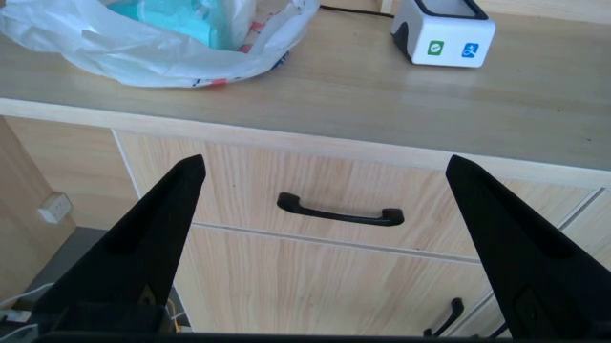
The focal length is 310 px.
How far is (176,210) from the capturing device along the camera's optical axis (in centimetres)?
10.1

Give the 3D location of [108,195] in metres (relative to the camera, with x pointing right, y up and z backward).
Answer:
(-0.687, -0.069, -1.100)

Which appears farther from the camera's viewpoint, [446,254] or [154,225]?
[446,254]

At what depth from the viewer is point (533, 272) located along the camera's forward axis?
0.08 m

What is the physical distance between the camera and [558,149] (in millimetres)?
277

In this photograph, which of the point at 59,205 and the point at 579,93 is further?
the point at 59,205

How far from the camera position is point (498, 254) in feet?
0.31

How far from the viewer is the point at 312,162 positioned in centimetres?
27.0

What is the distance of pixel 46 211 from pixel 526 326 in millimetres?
1373

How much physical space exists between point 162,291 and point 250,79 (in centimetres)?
26.5

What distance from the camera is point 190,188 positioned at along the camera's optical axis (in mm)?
114

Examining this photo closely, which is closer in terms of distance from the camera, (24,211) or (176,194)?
(176,194)

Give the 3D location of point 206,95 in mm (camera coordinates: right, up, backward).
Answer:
(-90, 74, -291)

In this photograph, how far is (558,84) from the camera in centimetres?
38.8

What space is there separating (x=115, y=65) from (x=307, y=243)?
0.812ft

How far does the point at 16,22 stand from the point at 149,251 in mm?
245

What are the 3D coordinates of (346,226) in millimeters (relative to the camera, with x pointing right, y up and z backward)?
(43, -52, -325)

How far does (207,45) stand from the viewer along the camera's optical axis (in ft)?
0.91

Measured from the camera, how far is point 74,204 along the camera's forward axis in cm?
116.0

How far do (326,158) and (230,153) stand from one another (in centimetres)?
8.2

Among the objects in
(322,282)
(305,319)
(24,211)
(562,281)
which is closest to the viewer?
(562,281)

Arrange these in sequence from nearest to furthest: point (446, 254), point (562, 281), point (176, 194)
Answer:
point (562, 281) < point (176, 194) < point (446, 254)

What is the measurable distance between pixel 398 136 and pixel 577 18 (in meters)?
0.65
